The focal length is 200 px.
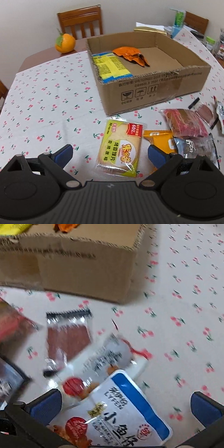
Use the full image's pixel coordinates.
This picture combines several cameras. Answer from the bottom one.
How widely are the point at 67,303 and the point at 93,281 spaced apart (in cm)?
4.2

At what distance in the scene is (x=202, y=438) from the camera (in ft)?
0.194

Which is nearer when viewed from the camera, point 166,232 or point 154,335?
point 154,335

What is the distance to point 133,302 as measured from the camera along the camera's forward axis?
23.5cm

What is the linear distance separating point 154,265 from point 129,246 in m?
0.046

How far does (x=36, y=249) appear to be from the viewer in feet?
0.573

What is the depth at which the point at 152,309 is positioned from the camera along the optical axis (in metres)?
0.233

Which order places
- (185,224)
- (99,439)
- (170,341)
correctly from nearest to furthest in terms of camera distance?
(99,439), (170,341), (185,224)

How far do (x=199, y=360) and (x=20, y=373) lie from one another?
185mm

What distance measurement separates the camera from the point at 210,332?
0.226m

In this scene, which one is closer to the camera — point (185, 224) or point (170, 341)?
point (170, 341)

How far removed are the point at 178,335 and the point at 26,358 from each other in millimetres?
164

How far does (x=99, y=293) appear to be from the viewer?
21.8cm

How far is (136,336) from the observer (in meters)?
0.211

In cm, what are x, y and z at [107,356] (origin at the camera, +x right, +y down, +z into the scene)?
(-0.4, 1.8, 17.6)

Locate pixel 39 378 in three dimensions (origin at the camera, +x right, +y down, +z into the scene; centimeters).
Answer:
(-6.9, 3.9, 17.7)

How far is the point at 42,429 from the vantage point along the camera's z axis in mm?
68
